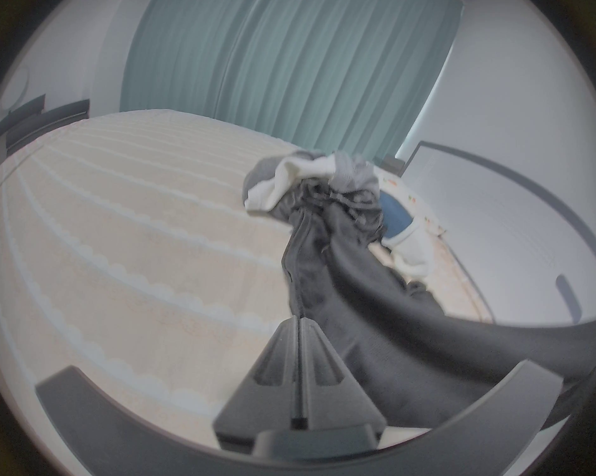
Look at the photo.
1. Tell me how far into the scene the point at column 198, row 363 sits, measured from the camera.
9.3cm.
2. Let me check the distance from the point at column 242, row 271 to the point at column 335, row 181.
18.3cm.
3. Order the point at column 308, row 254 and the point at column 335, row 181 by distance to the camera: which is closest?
The point at column 308, row 254.
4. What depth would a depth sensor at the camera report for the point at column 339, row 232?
20.4cm.
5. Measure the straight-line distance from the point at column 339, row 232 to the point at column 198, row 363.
19.9cm.
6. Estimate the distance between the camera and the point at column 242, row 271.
17.3cm.
